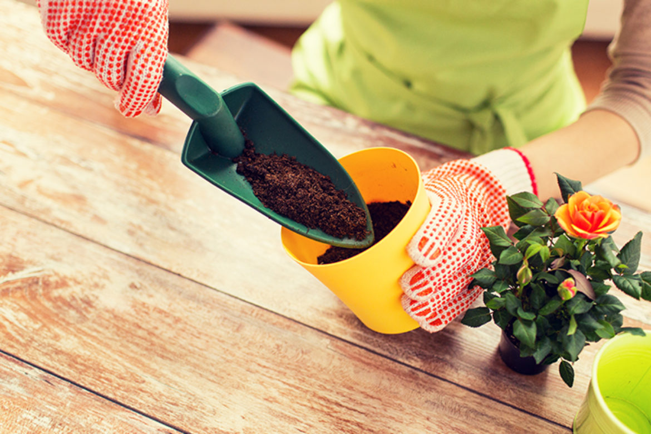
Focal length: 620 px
1. Which is nearer to us in this shot, the yellow flower pot at (382, 257) or the green plastic garden scoop? Use a full sentence.
Of the green plastic garden scoop and the yellow flower pot at (382, 257), the one nearer the lens is the yellow flower pot.
2. In this picture, how far from the camera is the point at (335, 56)? No need to be exact. Use a full sentence.
The range from the camera to the point at (335, 56) is 803 millimetres.
3. In terms of distance to the camera, which is greater: the point at (455, 127) or the point at (551, 273)? Use a full sentence.
For the point at (455, 127) versus the point at (551, 273), the deeper object is the point at (455, 127).
